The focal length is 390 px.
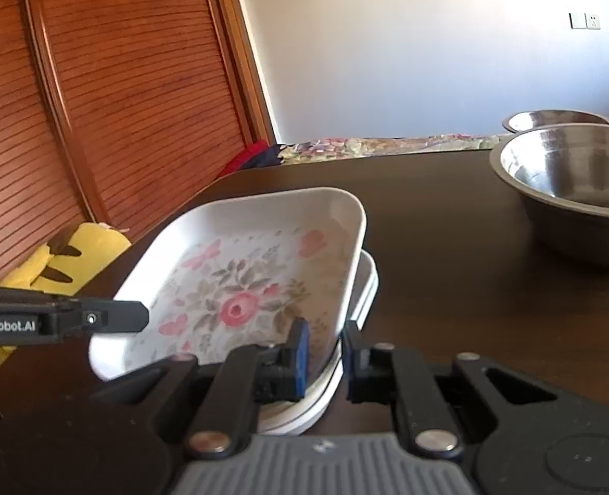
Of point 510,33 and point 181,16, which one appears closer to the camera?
point 181,16

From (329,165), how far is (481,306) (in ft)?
1.062

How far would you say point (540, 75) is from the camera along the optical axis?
154.3 centimetres

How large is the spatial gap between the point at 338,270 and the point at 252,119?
1284 mm

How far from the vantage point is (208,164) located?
121.0 centimetres

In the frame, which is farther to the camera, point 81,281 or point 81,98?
point 81,98

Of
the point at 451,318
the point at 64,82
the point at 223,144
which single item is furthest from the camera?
the point at 223,144

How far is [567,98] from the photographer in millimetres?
1528

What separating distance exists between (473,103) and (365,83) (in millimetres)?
612

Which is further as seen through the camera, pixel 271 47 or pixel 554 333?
pixel 271 47

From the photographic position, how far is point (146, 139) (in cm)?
97.5

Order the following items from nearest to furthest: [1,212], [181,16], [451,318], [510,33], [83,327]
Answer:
[83,327] → [451,318] → [1,212] → [181,16] → [510,33]

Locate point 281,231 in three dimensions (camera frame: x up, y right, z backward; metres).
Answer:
(0.009, -0.013, -0.213)

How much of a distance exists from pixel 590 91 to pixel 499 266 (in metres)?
1.966

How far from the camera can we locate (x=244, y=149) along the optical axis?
4.481 feet

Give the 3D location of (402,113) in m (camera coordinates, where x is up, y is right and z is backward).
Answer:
(0.745, 0.536, -1.998)

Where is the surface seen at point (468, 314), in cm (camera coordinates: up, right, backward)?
(-3.9, 9.3, -20.4)

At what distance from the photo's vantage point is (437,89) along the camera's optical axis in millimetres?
1843

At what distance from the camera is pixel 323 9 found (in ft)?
6.091

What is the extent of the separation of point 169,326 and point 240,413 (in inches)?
5.24

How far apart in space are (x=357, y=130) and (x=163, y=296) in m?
2.127

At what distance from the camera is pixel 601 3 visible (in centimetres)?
116.6

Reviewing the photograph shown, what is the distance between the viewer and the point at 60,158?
2.536 feet
